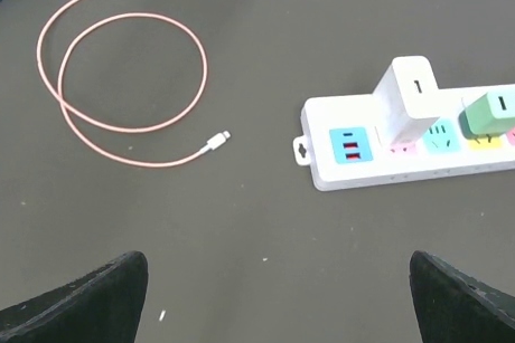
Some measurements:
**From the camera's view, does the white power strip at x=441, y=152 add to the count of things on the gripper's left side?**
No

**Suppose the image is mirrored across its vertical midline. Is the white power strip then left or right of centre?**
Left

